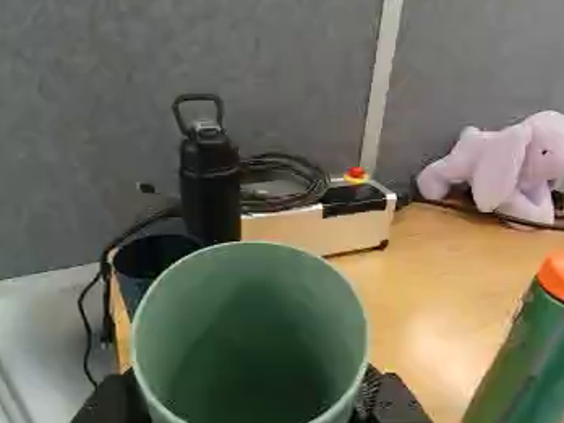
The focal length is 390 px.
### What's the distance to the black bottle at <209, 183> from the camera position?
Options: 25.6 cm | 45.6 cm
45.6 cm

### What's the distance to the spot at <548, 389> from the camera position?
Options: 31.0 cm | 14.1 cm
31.0 cm

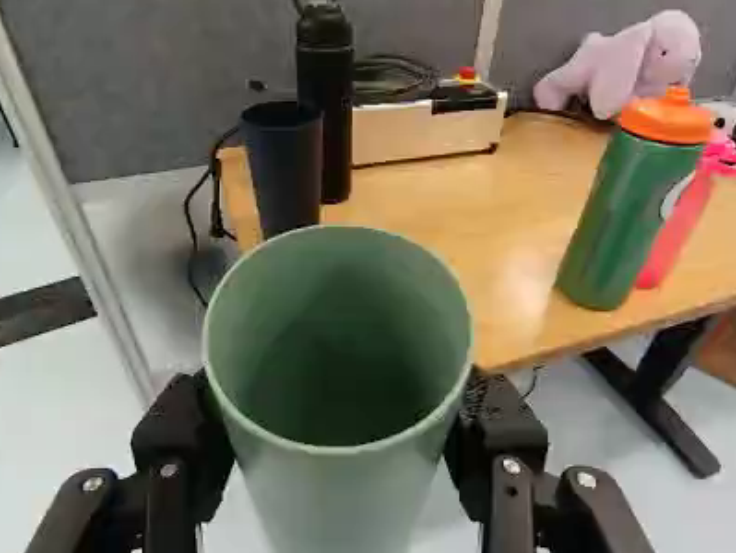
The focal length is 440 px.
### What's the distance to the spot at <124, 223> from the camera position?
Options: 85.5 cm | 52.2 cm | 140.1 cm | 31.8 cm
85.5 cm

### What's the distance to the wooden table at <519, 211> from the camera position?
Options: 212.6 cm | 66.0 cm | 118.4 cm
66.0 cm

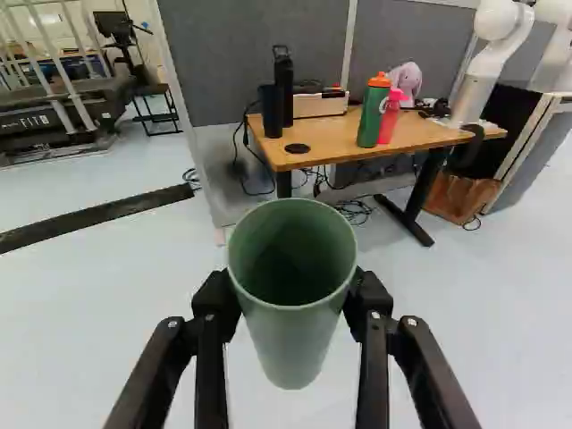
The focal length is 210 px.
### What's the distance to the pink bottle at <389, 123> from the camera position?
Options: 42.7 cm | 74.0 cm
74.0 cm

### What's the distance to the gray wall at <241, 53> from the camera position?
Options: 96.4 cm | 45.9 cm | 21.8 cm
96.4 cm

